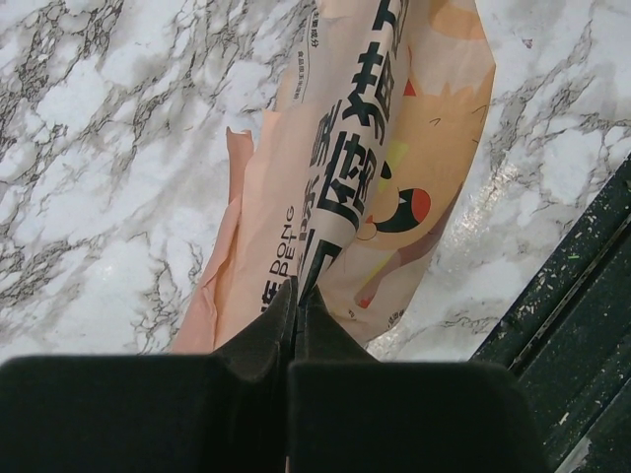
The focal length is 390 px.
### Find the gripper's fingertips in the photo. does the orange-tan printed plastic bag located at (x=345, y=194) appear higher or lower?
The orange-tan printed plastic bag located at (x=345, y=194) is higher in the photo.

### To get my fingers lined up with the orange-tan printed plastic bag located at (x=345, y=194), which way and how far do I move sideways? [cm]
About 1.5cm to the right, I think.

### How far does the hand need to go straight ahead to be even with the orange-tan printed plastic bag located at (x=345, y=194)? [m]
Approximately 0.006m.

